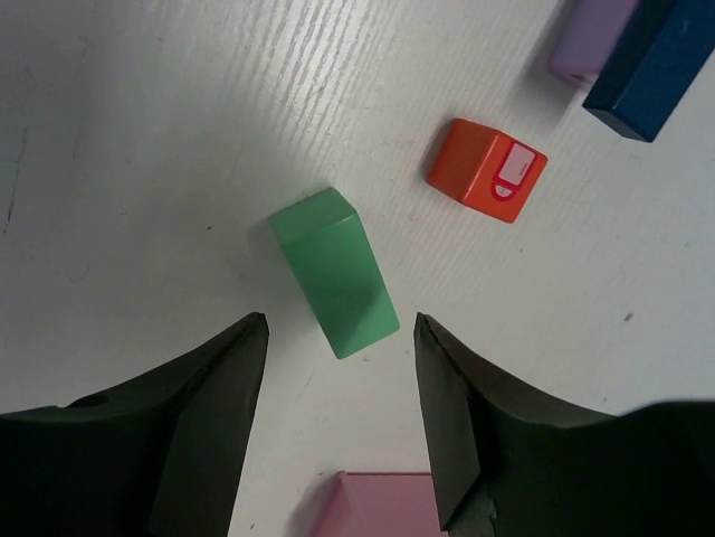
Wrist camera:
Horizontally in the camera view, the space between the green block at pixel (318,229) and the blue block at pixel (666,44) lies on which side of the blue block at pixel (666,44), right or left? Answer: left
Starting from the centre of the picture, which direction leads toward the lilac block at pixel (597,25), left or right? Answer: right
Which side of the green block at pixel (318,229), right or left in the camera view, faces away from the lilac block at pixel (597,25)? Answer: left
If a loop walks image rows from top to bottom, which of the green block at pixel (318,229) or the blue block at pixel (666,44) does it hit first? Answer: the blue block
